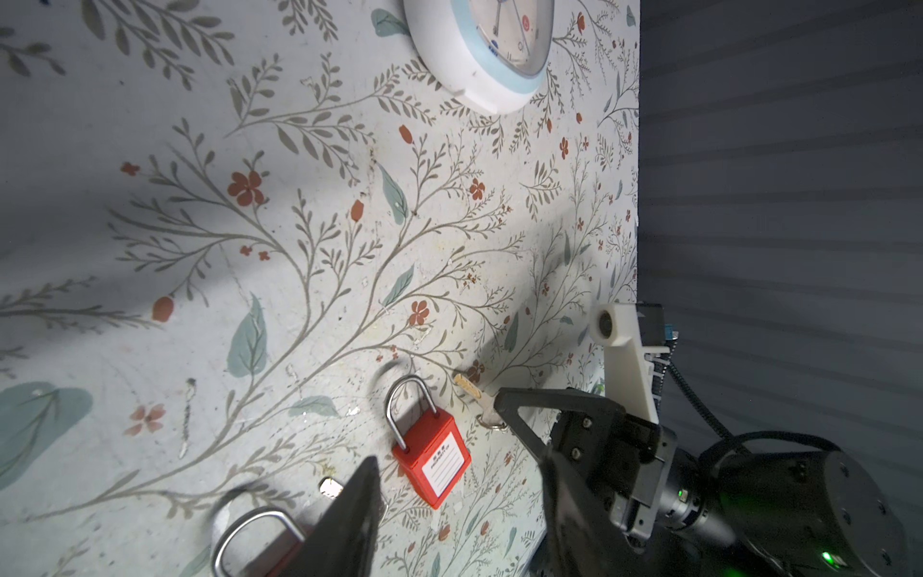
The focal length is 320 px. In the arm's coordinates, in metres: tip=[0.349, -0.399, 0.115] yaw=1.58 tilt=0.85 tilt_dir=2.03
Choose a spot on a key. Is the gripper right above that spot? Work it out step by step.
Key: at (467, 385)
Going straight down, the gripper lands at: (316, 380)
Error right in the picture ≈ 0.109 m
Error up in the picture ≈ -0.035 m
Picture right, in the arm's axes = (cos(yaw), sin(yaw)) = (cos(1.58), sin(1.58)) = (-0.009, 1.000)
Picture up, in the arm's axes = (-sin(yaw), cos(yaw)) = (-1.000, -0.009)
Move = error right × picture right + error up × picture up = 0.109 × (-0.009, 1.000) + (-0.035) × (-1.000, -0.009) = (0.034, 0.109) m
Goal = tip + move = (0.349, -0.399) + (0.034, 0.109) = (0.383, -0.290) m
Length of the move = √(0.034² + 0.109²) = 0.114 m
Lined up (within 0.02 m)? 0.114 ≥ 0.02, so no
